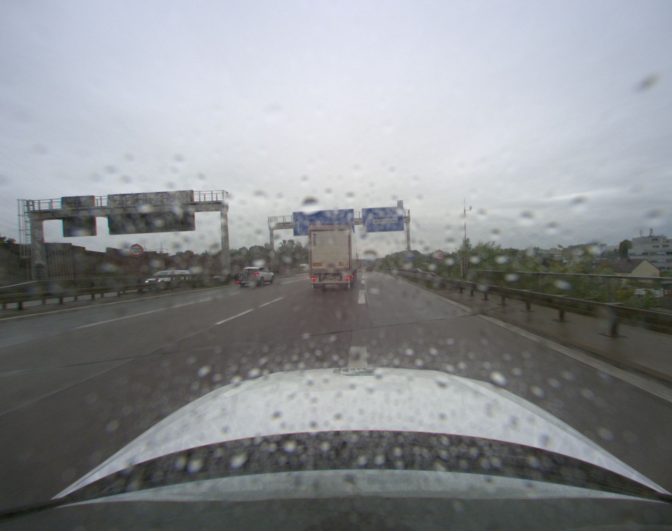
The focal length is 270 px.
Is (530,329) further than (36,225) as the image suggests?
No

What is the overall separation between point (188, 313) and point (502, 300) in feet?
34.8

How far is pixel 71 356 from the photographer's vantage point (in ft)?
16.8

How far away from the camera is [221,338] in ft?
20.0

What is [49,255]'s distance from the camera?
31615 mm

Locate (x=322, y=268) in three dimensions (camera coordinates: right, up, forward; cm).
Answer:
(-71, -19, 1561)

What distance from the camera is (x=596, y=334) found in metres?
4.96

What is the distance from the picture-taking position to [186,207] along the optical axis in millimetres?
27764

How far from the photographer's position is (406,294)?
13284mm

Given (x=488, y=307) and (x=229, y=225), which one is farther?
(x=229, y=225)

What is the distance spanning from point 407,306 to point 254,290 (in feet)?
39.3

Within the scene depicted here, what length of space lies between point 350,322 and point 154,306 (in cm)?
896

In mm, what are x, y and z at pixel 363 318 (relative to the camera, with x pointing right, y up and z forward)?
(799, -1470, 7709)

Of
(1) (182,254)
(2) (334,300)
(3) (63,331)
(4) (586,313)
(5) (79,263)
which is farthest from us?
(1) (182,254)

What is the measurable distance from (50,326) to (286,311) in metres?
6.31

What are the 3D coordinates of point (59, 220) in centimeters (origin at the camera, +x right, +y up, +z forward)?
(-2784, 447, 2958)

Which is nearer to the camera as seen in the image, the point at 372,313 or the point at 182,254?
the point at 372,313

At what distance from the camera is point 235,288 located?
66.2 ft

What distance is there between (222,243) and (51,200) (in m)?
18.0

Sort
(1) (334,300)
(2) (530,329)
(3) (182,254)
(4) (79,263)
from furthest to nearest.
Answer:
(3) (182,254) > (4) (79,263) > (1) (334,300) > (2) (530,329)

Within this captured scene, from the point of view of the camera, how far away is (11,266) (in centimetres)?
2838

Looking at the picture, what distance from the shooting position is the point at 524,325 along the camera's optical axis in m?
6.25

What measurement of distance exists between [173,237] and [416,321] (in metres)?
17.2
